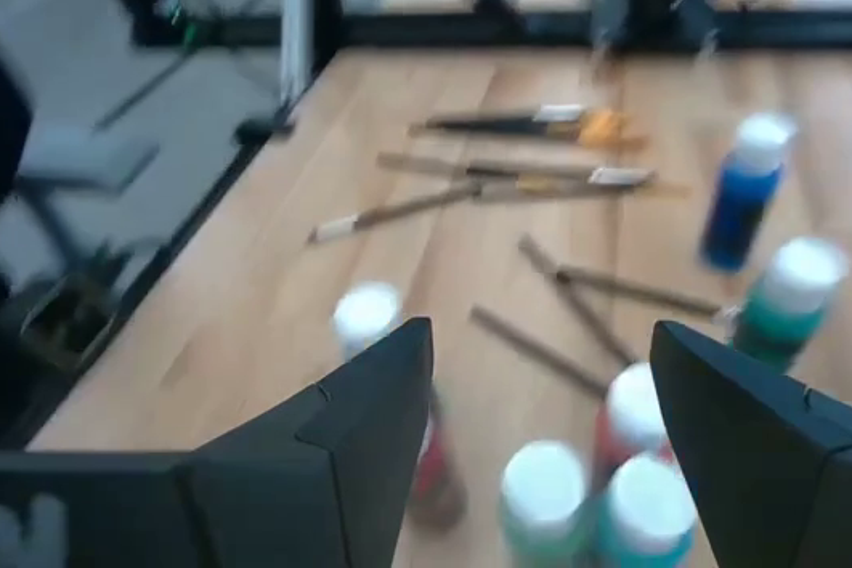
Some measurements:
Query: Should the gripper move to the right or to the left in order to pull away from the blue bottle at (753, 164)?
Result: Left.
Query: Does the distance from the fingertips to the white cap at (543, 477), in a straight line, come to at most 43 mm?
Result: No.
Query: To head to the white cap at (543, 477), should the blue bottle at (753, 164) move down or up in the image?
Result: Down.
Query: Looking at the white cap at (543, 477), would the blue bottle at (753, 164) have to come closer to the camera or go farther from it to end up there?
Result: Closer.
